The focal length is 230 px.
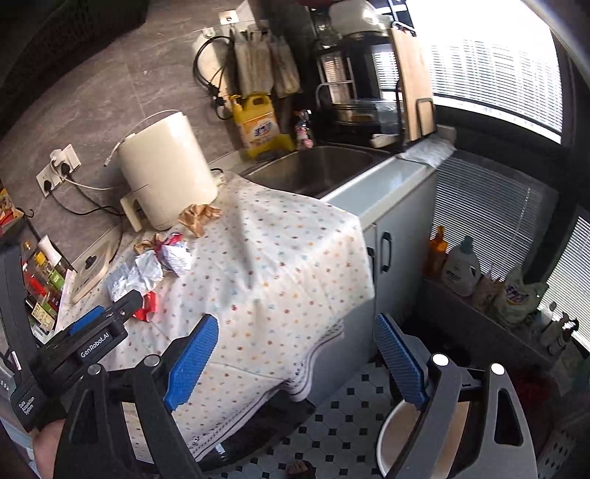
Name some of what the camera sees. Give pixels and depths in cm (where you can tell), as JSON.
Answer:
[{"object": "sink", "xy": [317, 169], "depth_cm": 71.1}, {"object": "white bin", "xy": [402, 437]}, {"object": "tiled floor", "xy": [332, 423], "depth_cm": 81.3}]

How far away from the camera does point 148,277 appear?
0.308 m

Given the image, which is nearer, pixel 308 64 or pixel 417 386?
pixel 417 386

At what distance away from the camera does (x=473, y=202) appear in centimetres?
58.7

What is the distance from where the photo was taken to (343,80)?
64.3 centimetres

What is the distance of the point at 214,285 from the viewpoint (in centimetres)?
31.8

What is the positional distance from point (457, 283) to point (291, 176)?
73.9cm

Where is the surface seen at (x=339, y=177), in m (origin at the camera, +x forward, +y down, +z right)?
(0.679, -0.236, 0.141)

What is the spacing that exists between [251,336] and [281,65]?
2.677ft

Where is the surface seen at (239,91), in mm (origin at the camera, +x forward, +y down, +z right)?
(613, -550, -190)

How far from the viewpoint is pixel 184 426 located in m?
0.275

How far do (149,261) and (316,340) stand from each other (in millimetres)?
331

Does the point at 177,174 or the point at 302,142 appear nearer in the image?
the point at 177,174

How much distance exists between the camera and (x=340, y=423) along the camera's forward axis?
2.631 ft

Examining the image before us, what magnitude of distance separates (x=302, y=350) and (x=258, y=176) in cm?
51.6

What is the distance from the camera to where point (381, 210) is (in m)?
0.393

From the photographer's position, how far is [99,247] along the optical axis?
0.552 meters

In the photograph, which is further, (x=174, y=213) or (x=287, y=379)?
(x=174, y=213)
